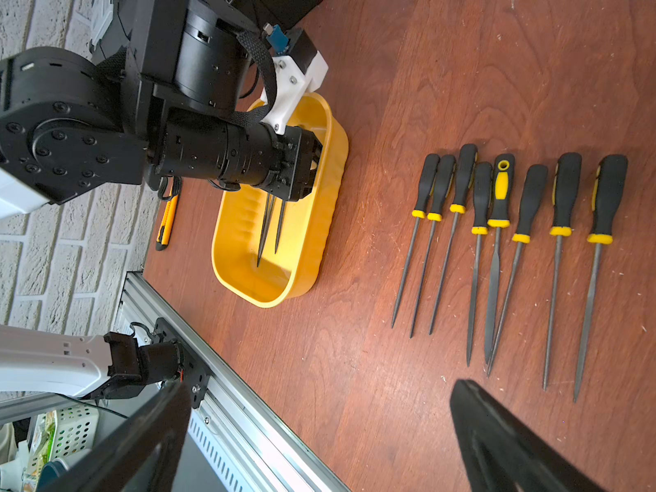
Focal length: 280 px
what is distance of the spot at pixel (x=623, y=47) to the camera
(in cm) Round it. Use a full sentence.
Relative to the camera, the spot at pixel (x=623, y=47) sits at a depth of 22 centimeters.
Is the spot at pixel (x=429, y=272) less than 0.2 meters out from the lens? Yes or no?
no
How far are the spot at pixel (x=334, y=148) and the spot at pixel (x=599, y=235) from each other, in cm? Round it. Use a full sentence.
The segment joining the spot at pixel (x=334, y=148) and the spot at pixel (x=599, y=235) has a length of 24 centimeters.
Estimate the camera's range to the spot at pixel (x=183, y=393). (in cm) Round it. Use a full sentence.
The distance between the lens and the spot at pixel (x=183, y=393) is 9 centimeters.
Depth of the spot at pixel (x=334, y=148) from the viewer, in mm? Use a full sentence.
From the viewpoint of this photo, the spot at pixel (x=334, y=148) is 316 millimeters away.
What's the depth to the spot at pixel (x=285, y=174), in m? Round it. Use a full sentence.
The camera sees the spot at pixel (x=285, y=174) at a depth of 0.28 meters.
